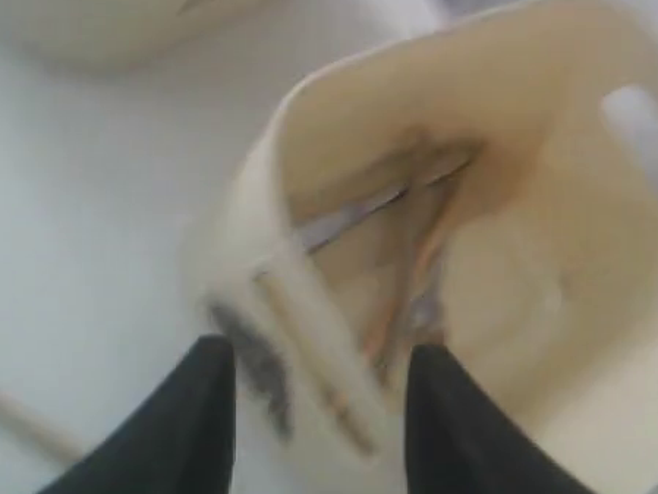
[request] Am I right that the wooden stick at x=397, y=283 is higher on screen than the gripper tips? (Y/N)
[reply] Y
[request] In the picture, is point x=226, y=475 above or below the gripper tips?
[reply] below
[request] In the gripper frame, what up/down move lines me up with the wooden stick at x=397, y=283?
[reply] down by 0.095 m
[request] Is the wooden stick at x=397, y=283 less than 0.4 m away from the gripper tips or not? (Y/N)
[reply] Y
